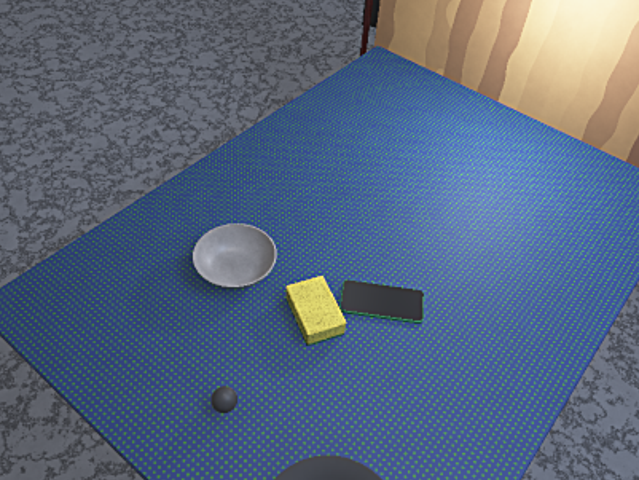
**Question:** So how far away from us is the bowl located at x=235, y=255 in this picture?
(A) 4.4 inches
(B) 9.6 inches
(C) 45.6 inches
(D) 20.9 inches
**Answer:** C

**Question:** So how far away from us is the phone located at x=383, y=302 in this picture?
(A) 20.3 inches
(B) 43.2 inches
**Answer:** B

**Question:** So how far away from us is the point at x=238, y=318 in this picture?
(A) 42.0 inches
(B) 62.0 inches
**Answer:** A

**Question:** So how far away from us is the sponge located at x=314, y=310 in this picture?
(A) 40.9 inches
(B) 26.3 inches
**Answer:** A

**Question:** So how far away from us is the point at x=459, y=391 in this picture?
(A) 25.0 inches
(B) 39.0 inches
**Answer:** B

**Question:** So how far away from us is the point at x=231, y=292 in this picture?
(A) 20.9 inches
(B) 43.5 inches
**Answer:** B

